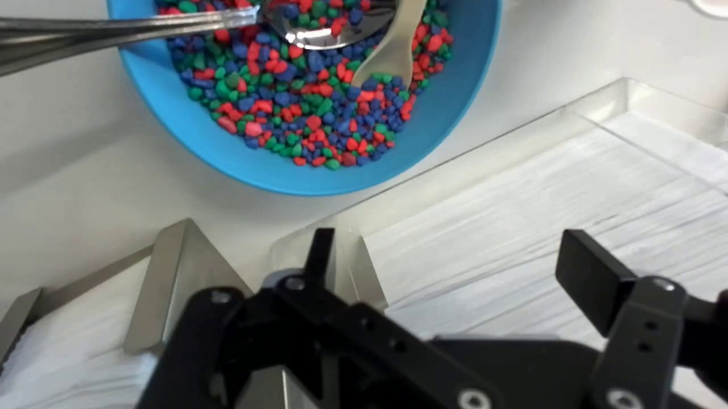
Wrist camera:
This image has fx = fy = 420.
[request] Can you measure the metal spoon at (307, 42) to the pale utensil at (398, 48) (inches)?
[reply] 2.0 inches
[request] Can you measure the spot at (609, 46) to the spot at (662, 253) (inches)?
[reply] 6.3 inches
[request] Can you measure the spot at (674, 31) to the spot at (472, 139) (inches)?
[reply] 6.5 inches
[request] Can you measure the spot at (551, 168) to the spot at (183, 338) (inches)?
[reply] 11.4 inches
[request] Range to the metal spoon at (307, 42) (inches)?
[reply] 8.6 inches
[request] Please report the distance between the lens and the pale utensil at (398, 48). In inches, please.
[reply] 9.0 inches
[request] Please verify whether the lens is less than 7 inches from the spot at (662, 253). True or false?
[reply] False
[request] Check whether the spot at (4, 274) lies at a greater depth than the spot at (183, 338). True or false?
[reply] True
